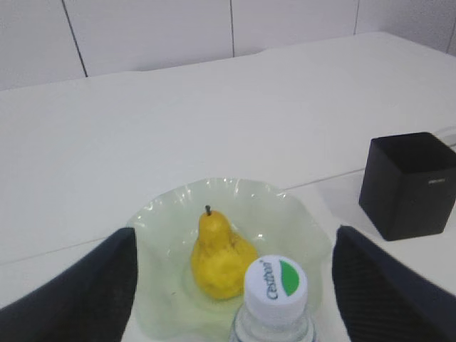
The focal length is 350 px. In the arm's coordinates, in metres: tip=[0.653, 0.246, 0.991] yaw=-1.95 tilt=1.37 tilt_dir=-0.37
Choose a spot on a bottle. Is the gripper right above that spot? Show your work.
Bottle: pixel (273, 315)
Where the gripper would land: below the picture
Error right in the picture ≈ 0.018 m
Error up in the picture ≈ 0.021 m
Picture right, in the arm's axes = (cos(yaw), sin(yaw)) = (cos(-1.95), sin(-1.95)) = (-0.370, -0.929)
Picture up, in the arm's axes = (-sin(yaw), cos(yaw)) = (0.929, -0.370)
Move = error right * picture right + error up * picture up = 0.018 * (-0.370, -0.929) + 0.021 * (0.929, -0.370) = (0.013, -0.024) m
Goal = tip + move = (0.653, 0.246) + (0.013, -0.024) = (0.666, 0.222) m
Distance to move = sqrt(0.013^2 + (-0.024)^2) = 0.027 m
Lined up (within 0.02 m)? 0.027 >= 0.02, so no
